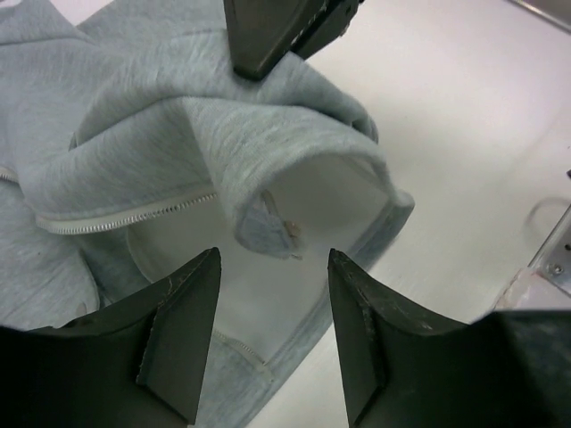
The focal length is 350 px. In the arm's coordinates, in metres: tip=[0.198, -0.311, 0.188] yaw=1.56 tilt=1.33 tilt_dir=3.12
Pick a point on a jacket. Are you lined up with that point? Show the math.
Jacket: pixel (134, 125)
Going straight down, the gripper lands at: (278, 323)
Gap right in the picture ≈ -0.060 m
Gap up in the picture ≈ 0.052 m
Picture right, in the arm's axes = (cos(yaw), sin(yaw)) = (cos(1.56), sin(1.56)) = (0.011, 1.000)
Picture up, in the arm's axes = (-sin(yaw), cos(yaw)) = (-1.000, 0.011)
Move = gap right · picture right + gap up · picture up = -0.060 · (0.011, 1.000) + 0.052 · (-1.000, 0.011) = (-0.053, -0.059) m
Goal = tip + move = (0.198, -0.311) + (-0.053, -0.059) = (0.145, -0.370) m
Distance to move = √((-0.053)² + (-0.059)²) = 0.079 m
Lined up (within 0.02 m)? 0.079 ≥ 0.02, so no
